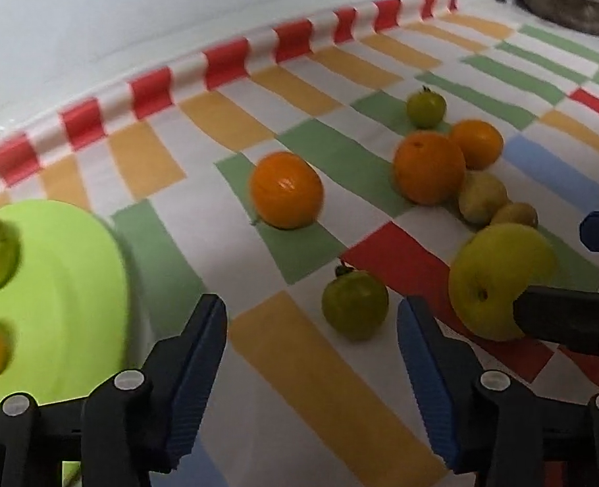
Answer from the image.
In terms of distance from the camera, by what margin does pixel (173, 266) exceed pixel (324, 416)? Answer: Approximately 6.0 centimeters
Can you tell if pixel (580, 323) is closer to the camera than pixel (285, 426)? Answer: Yes
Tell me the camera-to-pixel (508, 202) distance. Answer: Approximately 19.6 centimeters
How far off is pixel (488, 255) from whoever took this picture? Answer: Approximately 14.3 centimeters
